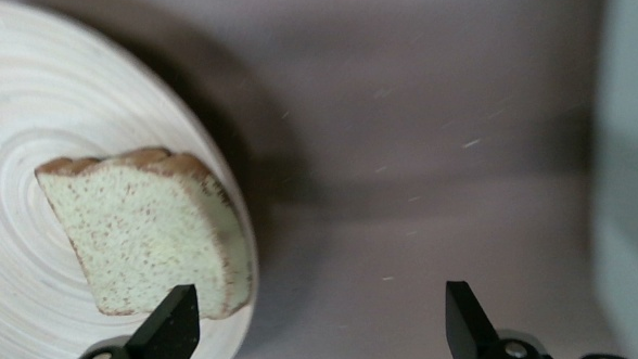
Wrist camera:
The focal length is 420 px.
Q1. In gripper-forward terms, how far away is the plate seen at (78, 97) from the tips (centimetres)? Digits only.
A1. 10.0

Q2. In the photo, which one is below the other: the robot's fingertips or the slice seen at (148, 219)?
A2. the robot's fingertips

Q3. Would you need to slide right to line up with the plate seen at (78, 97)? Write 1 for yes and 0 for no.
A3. 0

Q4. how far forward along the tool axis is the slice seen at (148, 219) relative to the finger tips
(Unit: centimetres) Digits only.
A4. 8.6

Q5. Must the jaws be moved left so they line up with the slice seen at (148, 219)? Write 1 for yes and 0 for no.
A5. 1

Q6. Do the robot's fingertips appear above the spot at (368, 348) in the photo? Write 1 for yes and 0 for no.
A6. 1

